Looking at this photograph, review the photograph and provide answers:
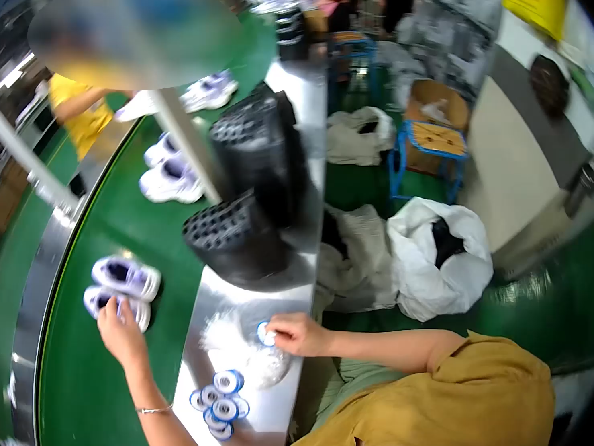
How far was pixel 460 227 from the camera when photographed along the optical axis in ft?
3.184

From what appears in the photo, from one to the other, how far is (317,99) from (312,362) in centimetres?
75.9

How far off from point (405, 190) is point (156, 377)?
1426mm

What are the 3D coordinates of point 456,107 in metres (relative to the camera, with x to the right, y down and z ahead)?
(1.080, -0.723, 1.240)

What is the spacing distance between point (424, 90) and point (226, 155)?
1390 mm

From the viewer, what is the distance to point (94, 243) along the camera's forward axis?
0.580 meters

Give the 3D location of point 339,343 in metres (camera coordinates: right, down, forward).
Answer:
(0.076, 0.201, 0.377)

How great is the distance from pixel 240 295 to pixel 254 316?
6.1 centimetres

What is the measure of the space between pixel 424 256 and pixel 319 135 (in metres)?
0.669

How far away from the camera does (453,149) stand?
95.1cm

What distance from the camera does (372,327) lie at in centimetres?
109.5

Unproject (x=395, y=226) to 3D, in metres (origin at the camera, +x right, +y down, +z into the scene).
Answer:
(0.459, 0.021, 1.078)

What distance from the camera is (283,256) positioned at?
1.619 ft

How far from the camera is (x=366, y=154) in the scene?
1415 mm

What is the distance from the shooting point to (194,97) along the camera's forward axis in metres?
0.790

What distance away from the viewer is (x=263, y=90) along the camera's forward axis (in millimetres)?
429

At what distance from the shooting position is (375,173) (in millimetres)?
1470
